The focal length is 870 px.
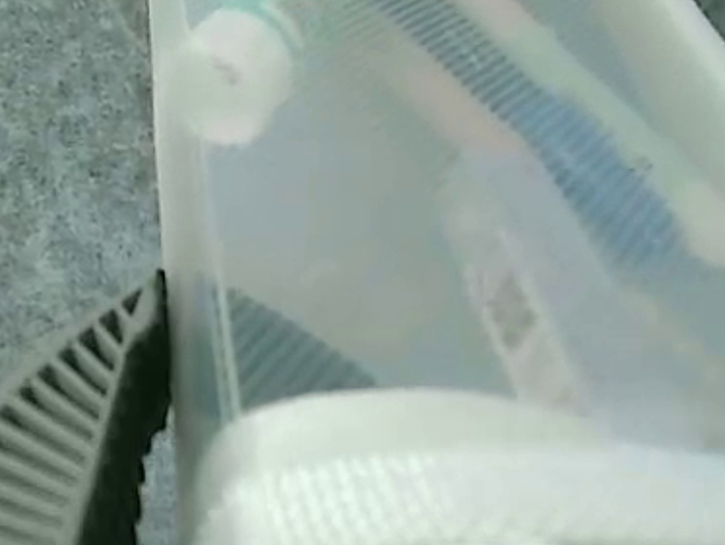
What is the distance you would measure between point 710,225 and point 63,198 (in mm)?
173

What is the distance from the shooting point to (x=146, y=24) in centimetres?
24.2

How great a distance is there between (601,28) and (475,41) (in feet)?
0.127

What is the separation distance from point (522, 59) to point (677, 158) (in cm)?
4.7

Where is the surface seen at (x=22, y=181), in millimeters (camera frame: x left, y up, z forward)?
(97, 26, 241)

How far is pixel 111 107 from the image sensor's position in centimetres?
24.3

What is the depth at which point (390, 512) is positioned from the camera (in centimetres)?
8.6

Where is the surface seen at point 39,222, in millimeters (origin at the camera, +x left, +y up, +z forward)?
(93, 14, 244)

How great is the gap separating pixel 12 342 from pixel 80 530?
0.179 meters

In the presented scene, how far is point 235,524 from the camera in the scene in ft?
0.296

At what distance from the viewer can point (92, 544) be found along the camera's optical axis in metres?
0.088

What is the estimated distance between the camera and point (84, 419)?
3.86 inches

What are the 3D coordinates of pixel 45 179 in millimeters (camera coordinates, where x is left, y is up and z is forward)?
(91, 26, 243)

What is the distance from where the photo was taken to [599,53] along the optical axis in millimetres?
246

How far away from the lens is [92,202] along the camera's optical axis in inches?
9.69

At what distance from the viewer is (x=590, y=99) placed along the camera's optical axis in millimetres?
239

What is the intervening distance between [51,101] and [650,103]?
16.5 cm
